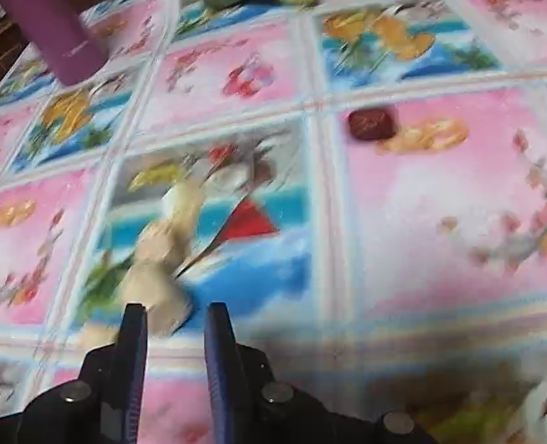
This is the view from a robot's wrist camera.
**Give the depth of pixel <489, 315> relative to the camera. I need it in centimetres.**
The depth is 14.0 cm.

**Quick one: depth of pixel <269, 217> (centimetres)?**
I'd say 19.7 cm.

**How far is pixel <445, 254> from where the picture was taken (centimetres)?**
Approximately 16.1 cm.

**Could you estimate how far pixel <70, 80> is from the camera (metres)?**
Approximately 0.371 m.

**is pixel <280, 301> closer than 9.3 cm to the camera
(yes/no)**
No.

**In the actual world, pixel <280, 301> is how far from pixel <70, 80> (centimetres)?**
About 35.3 cm.

